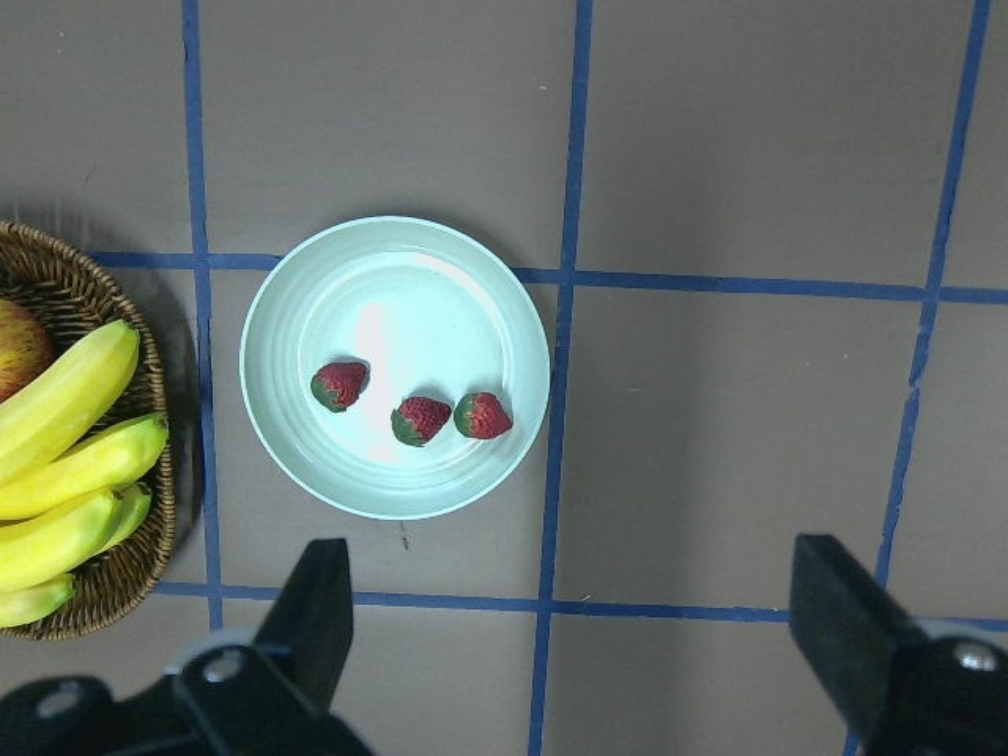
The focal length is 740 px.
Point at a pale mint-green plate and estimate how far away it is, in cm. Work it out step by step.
Position in the image: (400, 295)
Endpoints: (240, 368), (548, 368)
Size in pixels = 548 − 240 = 308 px
Real size ≈ 19.7 cm
Depth = focal length × real size / size in pixels = 740 × 19.7 / 308 = 47.3 cm
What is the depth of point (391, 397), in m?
0.49
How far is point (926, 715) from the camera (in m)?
0.09
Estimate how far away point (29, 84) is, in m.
0.46
